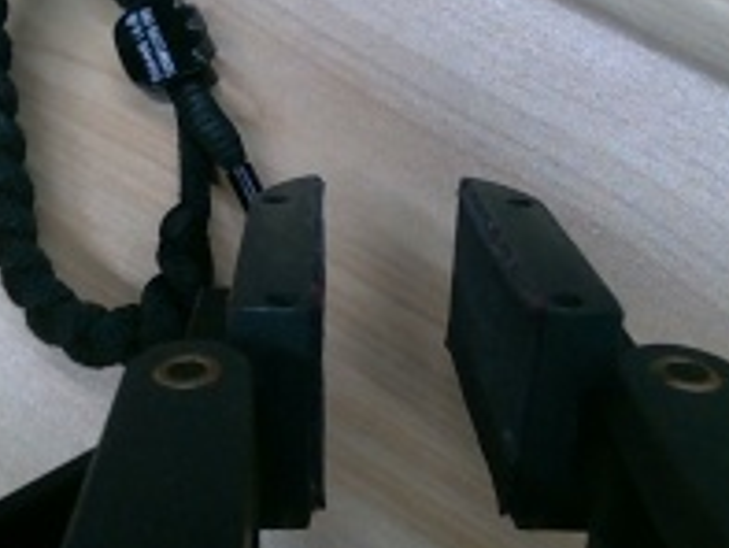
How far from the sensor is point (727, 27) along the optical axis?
0.125 metres

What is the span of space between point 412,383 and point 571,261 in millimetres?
47

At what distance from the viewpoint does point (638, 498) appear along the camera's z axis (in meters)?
0.069

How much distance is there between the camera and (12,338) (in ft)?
0.409

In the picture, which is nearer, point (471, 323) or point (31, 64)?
point (471, 323)

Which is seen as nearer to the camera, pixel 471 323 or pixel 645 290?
pixel 471 323

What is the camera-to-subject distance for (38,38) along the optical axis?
0.128 metres

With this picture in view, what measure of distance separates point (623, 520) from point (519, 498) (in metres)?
0.011

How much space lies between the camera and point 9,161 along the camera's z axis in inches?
4.65

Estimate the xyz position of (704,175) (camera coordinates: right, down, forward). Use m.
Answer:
(0.051, -0.015, 0.124)

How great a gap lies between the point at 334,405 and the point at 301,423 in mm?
46

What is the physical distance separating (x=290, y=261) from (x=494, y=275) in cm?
2.1

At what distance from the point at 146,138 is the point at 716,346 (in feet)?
0.304

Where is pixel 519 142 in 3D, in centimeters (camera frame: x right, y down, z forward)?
(2.4, -2.0, 12.5)

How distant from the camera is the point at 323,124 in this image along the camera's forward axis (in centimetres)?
12.6

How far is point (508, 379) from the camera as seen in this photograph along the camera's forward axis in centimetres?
8.1

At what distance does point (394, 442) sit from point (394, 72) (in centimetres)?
5.7

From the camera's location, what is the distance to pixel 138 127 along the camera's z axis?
126 millimetres

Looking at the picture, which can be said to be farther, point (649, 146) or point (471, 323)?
point (649, 146)

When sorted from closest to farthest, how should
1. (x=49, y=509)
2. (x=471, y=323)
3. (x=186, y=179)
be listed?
(x=49, y=509) → (x=471, y=323) → (x=186, y=179)

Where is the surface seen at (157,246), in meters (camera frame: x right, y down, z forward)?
(-0.033, -0.004, 0.125)

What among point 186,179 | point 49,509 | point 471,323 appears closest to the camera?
point 49,509

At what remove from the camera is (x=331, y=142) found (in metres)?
0.125
